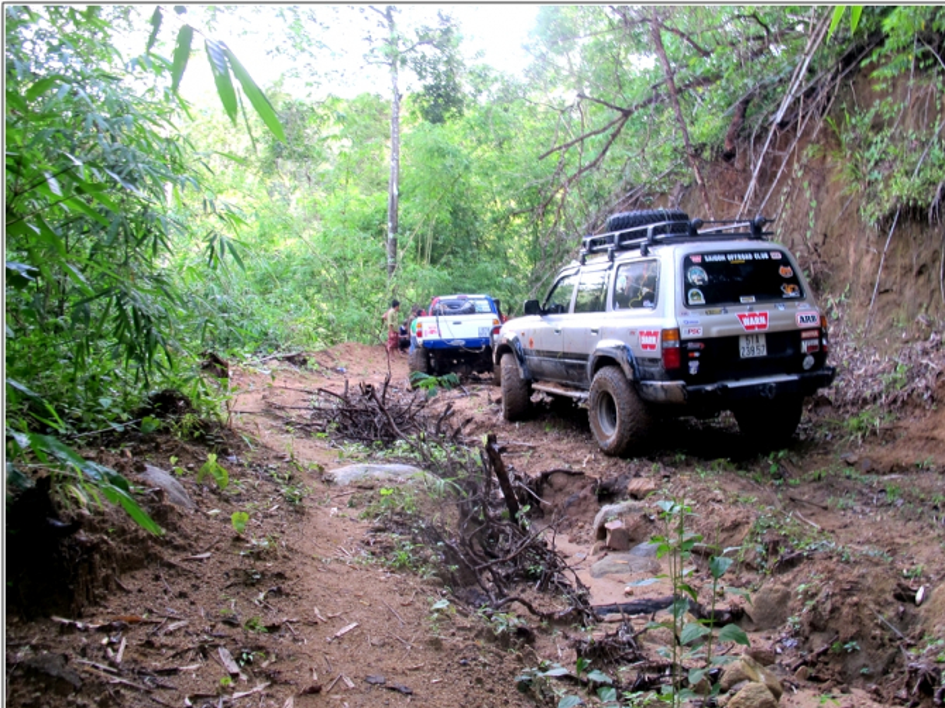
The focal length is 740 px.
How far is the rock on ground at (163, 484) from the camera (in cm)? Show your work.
Opposite edges: (143, 469), (195, 505)
Physical size: about 32.8 cm
Apparent size = sqrt((195 - 143)^2 + (505 - 469)^2) = 63 px
Depth = focal length * physical size / apparent size = 740 * 32.8 / 63 = 385.3 cm
